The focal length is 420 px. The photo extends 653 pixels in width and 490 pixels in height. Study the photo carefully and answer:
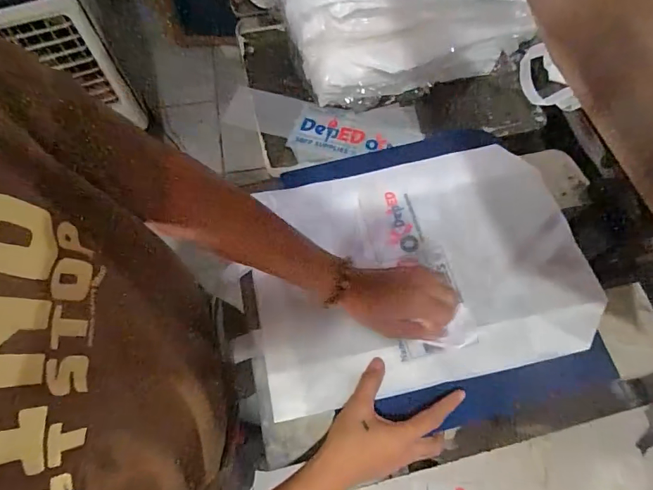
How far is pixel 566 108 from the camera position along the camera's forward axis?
779 mm

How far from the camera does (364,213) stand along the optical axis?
0.57 metres

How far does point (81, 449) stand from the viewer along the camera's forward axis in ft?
0.85

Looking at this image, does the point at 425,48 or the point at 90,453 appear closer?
the point at 90,453

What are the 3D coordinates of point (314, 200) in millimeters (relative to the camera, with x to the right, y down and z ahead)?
(-15, -61, 575)

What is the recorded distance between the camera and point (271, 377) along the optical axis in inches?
19.04

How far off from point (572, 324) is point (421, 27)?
0.57 metres

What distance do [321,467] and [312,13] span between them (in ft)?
2.27

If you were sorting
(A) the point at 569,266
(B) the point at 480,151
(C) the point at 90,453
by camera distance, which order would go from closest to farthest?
(C) the point at 90,453
(A) the point at 569,266
(B) the point at 480,151

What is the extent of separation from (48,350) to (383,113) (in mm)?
686

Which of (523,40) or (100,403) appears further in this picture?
(523,40)

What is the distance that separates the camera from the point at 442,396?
0.47 meters

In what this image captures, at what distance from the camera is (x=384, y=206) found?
1.895 feet

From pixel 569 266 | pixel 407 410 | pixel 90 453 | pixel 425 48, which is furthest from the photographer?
pixel 425 48

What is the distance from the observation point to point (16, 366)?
0.22 metres

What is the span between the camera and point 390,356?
0.49m

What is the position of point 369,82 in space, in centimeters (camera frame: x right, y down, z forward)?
(8.1, -29.9, 77.3)

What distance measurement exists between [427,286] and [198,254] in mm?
304

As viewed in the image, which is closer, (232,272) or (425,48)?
(232,272)

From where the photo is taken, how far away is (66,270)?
0.836 ft

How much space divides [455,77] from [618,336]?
0.53m

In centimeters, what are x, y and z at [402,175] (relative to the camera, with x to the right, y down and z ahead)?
(10.7, -9.7, 58.9)

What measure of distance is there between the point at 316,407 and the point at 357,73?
57.4 cm
